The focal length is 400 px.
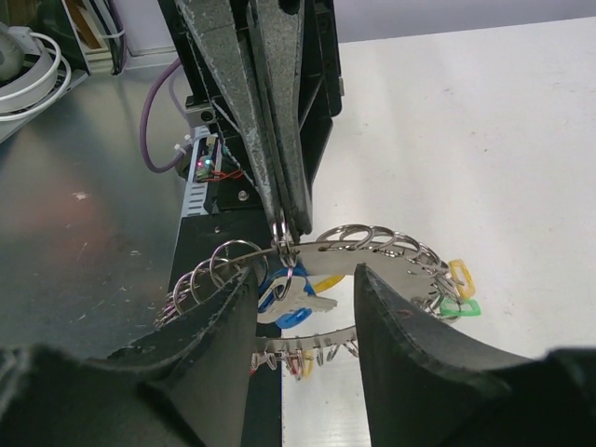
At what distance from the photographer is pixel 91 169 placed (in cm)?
58.6

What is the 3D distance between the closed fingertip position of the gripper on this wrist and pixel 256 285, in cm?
1.9

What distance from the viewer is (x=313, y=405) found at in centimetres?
36.1

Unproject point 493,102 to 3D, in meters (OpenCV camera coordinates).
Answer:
(0.285, -0.176, 0.578)

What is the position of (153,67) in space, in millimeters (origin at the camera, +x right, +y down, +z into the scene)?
(-259, -279, 726)

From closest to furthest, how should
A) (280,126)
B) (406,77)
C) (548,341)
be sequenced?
(280,126)
(548,341)
(406,77)

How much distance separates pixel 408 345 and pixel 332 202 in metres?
0.424

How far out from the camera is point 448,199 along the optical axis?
0.479 metres

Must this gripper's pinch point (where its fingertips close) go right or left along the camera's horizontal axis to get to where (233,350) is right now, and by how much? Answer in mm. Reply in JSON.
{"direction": "left", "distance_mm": 18}

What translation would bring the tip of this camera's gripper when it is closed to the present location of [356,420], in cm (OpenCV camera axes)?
(4.8, 15.4, 19.9)

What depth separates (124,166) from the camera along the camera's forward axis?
0.580 m

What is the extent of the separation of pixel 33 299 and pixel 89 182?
0.583 feet

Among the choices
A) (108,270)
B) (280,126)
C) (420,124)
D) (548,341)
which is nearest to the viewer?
(280,126)

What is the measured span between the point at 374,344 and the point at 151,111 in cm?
64.6

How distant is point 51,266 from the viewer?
49.0 cm

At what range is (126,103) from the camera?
26.40 inches

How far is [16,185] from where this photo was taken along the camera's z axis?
582mm

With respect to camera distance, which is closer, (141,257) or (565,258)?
(565,258)

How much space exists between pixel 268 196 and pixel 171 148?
0.498 m

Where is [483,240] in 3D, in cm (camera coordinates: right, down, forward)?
(20.6, 1.9, 44.0)

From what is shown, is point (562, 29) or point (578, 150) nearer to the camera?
point (578, 150)

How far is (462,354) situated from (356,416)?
31.6cm

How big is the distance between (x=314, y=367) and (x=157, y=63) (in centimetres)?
61.4

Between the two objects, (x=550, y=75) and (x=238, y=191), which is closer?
(x=238, y=191)

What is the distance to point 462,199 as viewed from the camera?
476mm

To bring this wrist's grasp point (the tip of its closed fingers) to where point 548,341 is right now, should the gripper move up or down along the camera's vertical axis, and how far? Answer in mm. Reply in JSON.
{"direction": "down", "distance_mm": 92}

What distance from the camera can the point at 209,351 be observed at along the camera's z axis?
0.080m
